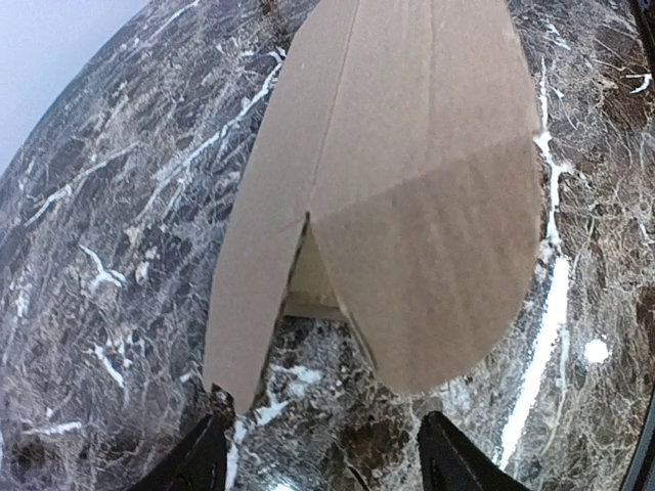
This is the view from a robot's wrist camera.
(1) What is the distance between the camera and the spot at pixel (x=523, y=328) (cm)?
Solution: around 15.9 centimeters
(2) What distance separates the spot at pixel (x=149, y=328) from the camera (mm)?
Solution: around 206 millimeters
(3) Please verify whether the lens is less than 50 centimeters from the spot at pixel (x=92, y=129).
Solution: yes
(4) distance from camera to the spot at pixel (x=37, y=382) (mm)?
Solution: around 209 millimeters
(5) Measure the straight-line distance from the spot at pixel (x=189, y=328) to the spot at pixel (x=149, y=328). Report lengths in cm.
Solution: around 3.2 centimeters
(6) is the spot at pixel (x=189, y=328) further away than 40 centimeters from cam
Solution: no
